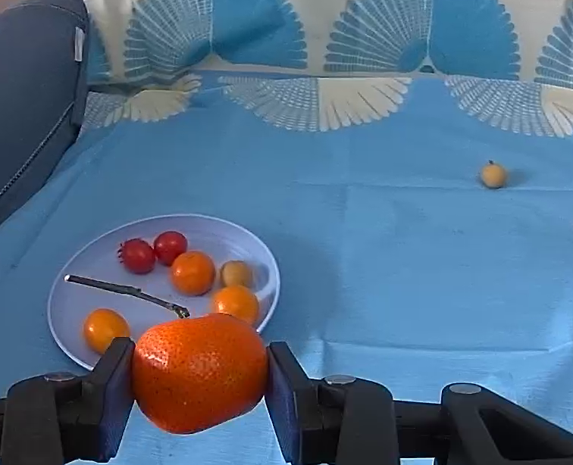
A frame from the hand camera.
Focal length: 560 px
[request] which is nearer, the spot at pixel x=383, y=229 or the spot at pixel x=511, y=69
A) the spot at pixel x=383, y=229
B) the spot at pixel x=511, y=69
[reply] A) the spot at pixel x=383, y=229
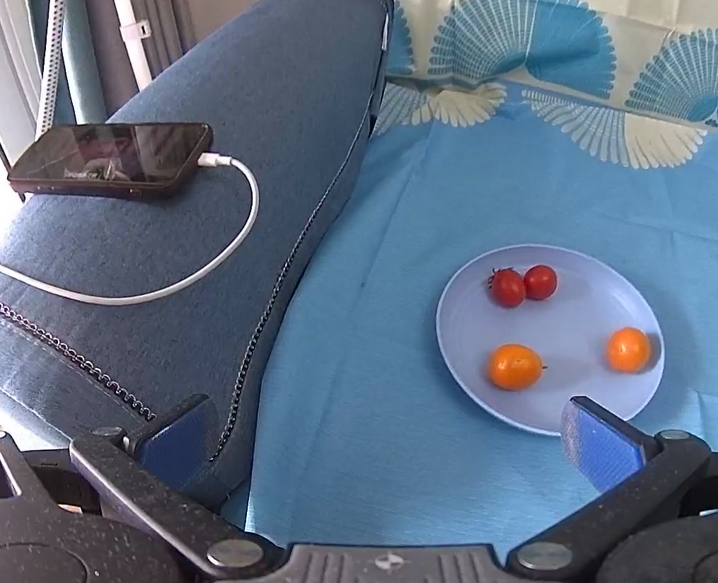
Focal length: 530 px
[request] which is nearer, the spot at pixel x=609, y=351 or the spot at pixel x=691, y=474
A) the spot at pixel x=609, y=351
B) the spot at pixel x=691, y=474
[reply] B) the spot at pixel x=691, y=474
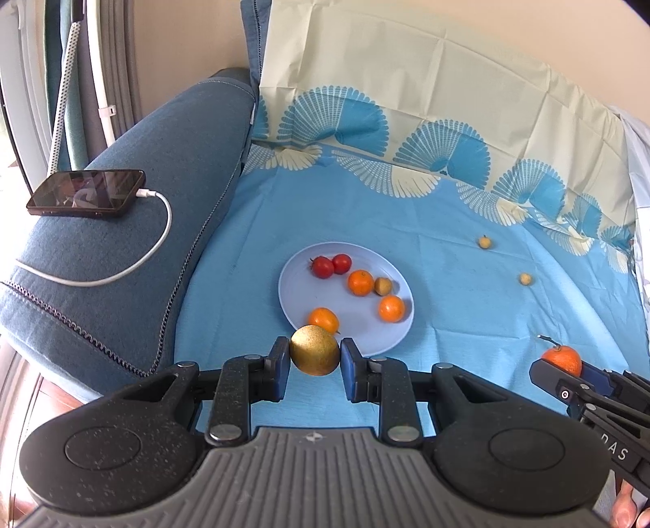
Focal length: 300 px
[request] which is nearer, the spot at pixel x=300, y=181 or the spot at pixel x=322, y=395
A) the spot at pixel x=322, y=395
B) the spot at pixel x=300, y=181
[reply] A) the spot at pixel x=322, y=395
